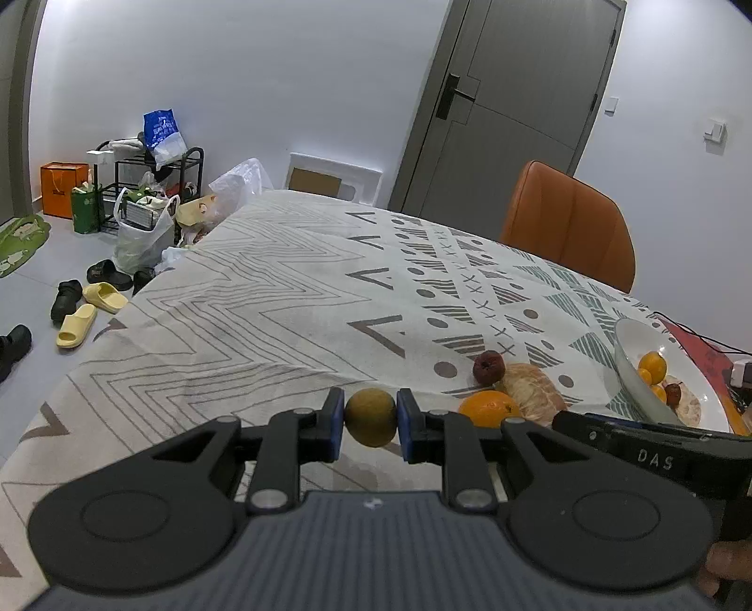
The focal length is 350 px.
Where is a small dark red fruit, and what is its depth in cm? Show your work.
Position in the image: (489, 368)
Edges: (481, 353), (495, 382)
Apparent size = √((495 - 481)² + (382 - 353)²) = 32 px
Real size ≈ 2.4 cm
Distance = focal length × real size / apparent size = 350 × 2.4 / 32 = 26.2 cm
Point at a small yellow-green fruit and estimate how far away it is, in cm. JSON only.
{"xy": [369, 410], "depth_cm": 12.9}
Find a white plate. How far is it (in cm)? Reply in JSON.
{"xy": [635, 338], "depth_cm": 34.5}
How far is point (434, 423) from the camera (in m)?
0.105
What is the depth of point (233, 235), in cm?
32.9
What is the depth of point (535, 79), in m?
1.287
